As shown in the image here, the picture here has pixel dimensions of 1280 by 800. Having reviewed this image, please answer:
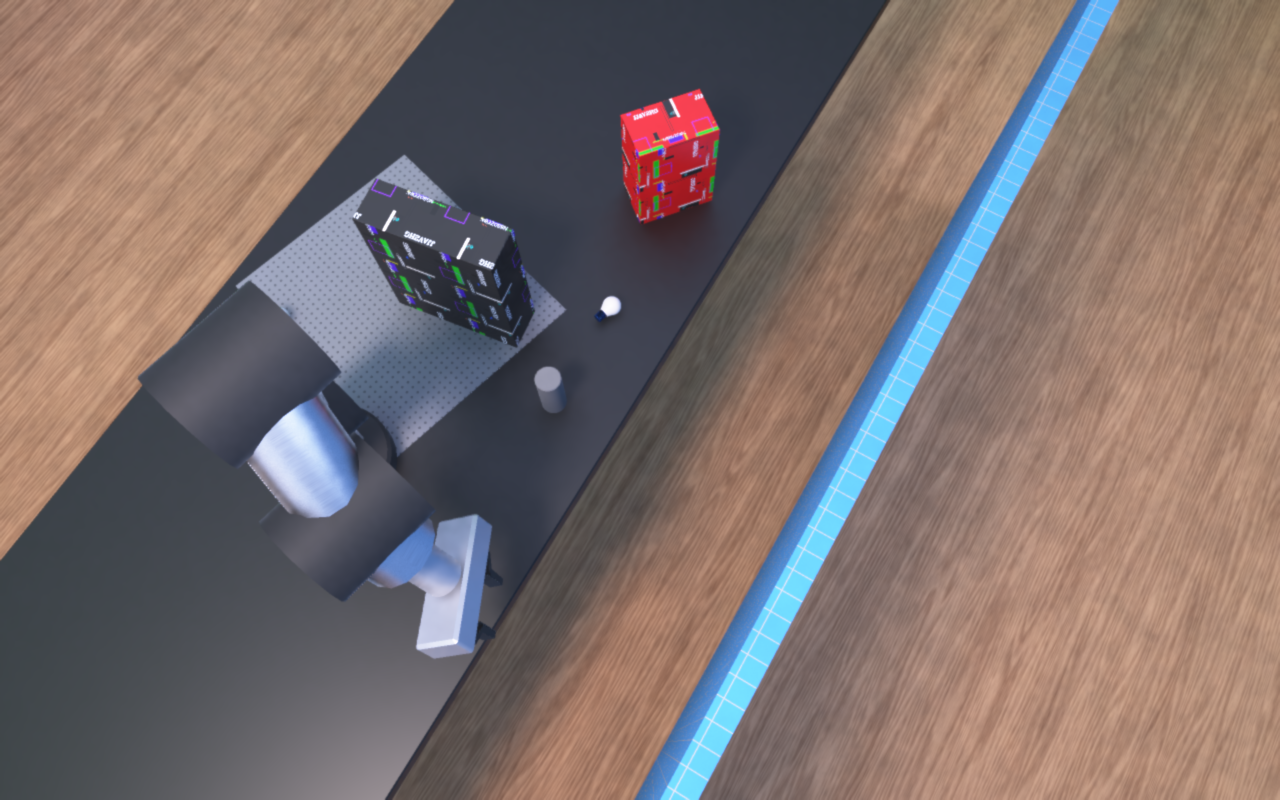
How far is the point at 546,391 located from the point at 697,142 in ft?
1.149

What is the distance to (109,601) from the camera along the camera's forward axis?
1124mm

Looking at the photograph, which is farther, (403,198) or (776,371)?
(776,371)

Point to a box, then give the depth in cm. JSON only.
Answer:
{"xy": [669, 155], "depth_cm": 115.8}

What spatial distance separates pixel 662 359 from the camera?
1.223 meters

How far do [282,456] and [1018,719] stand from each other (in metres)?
1.403

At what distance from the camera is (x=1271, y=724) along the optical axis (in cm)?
165.7

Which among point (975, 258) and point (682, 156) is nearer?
point (975, 258)

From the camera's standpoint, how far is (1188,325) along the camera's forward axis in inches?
75.22

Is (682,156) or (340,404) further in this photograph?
(682,156)

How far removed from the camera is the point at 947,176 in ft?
6.665

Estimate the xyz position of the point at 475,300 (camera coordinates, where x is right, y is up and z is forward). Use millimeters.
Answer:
(-193, 117, 1128)

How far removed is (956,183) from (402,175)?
123.0cm

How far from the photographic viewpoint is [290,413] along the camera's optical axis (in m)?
0.744

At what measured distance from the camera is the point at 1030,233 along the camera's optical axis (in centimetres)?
198.4

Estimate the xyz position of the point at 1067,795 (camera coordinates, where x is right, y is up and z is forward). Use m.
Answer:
(0.722, -0.668, 1.622)

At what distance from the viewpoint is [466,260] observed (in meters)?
1.030

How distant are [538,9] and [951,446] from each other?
3.546ft
